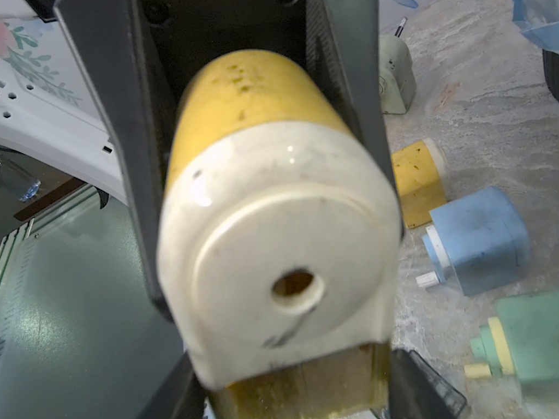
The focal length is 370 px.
From the wrist camera view, how far is the amber tray at column 301, row 403 from the fingertips? Answer in centimeters. 0.7 cm.
In the wrist cam, what up/down offset separates the end effector's pointing axis from the yellow pencil sharpener at column 278, row 228? Answer in centimeters. 5.2 cm up.
Sideways move to line up with the yellow pencil sharpener at column 278, row 228, please. Answer in centimeters. 0.5 cm to the left.
